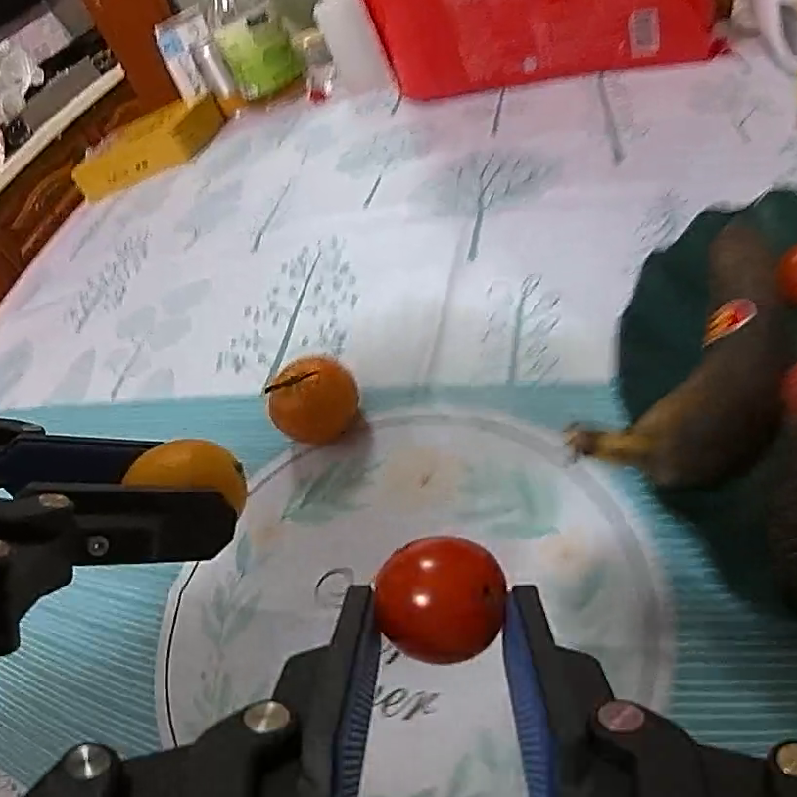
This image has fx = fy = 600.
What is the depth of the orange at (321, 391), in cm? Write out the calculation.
True size ≈ 3.8 cm
Edges: (282, 432), (345, 368)
Apparent size = √((345 - 282)² + (432 - 368)²) = 90 px
Depth = focal length × true size / apparent size = 600 × 3.8 / 90 = 25.3 cm
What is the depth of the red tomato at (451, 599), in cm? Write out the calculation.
True size ≈ 2.5 cm
Edges: (374, 599), (504, 599)
Apparent size = 504 - 374 = 130 px
Depth = focal length × true size / apparent size = 600 × 2.5 / 130 = 11.5 cm
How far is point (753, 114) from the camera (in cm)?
33.4
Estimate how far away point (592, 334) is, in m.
0.257
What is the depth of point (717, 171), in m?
0.303
